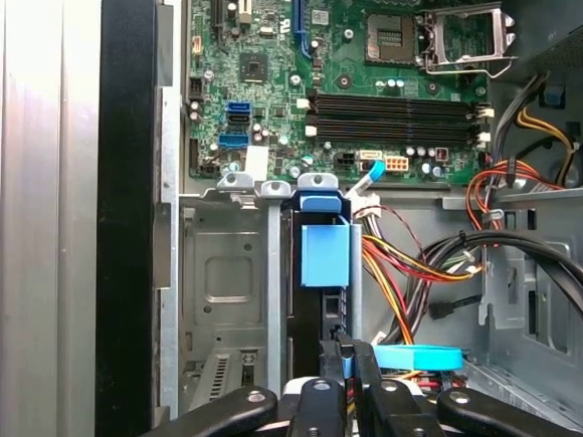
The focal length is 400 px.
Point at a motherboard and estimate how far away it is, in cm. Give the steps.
Pixel: (309, 81)
Opposite edges: (190, 72), (476, 72)
Size in pixels = 476 - 190 = 286 px
Actual size ≈ 22.4 cm
Depth = focal length · actual size / size in pixels = 400 · 22.4 / 286 = 31.3 cm
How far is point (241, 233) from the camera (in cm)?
31.3
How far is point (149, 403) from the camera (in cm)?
13.9
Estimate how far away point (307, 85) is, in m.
0.31
